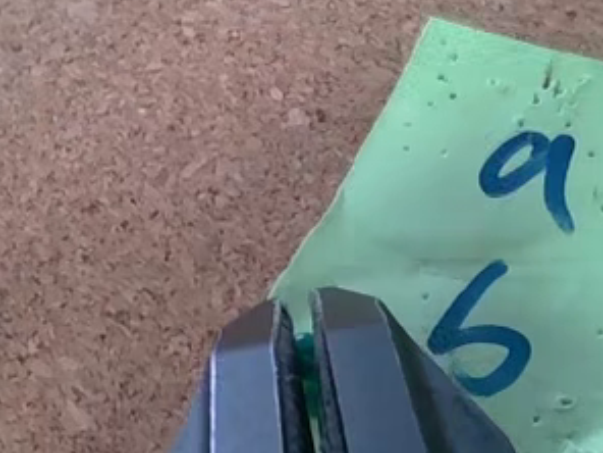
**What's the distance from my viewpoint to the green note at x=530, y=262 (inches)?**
About 5.0 inches

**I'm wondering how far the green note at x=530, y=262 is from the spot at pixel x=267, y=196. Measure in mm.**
About 43 millimeters

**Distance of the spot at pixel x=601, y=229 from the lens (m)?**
About 0.129 meters

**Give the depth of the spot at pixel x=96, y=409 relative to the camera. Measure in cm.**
About 11.8 centimeters

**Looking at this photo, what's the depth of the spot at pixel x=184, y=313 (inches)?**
About 5.0 inches

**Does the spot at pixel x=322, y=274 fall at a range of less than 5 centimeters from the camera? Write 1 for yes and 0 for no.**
0

